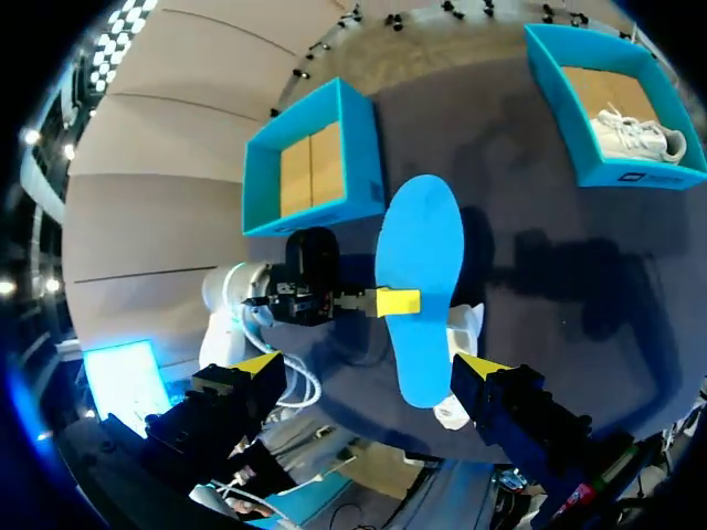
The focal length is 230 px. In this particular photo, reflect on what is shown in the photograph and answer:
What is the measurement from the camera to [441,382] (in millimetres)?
223

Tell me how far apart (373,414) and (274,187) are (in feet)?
2.430

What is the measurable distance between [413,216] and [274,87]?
7.916 ft

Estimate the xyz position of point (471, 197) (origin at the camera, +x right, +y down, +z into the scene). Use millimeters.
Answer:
(194, -142, 397)

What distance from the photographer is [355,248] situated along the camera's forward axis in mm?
547

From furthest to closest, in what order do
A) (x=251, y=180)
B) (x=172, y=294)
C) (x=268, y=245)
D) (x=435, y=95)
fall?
(x=172, y=294) → (x=268, y=245) → (x=251, y=180) → (x=435, y=95)

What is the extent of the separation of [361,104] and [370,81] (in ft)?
4.432

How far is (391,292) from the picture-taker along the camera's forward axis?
212 mm

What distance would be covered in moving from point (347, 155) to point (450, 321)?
0.329 metres

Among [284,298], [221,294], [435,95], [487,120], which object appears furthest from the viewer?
[435,95]

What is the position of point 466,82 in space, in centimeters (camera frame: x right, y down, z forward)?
(21.7, -42.1, 35.4)

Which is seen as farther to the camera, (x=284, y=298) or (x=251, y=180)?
(x=251, y=180)

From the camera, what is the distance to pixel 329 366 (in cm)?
62.9

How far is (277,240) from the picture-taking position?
2.306ft

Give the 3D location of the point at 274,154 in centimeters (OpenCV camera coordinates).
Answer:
(-30.7, -38.3, 64.4)

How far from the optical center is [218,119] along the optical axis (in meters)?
1.355

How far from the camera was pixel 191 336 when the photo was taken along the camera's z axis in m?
1.413

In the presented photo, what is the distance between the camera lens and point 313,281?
24.9cm

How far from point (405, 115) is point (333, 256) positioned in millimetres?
399

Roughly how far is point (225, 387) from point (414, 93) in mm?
606

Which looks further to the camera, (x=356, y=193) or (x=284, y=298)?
(x=356, y=193)

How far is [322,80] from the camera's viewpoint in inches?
60.66

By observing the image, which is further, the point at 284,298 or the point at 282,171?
the point at 282,171
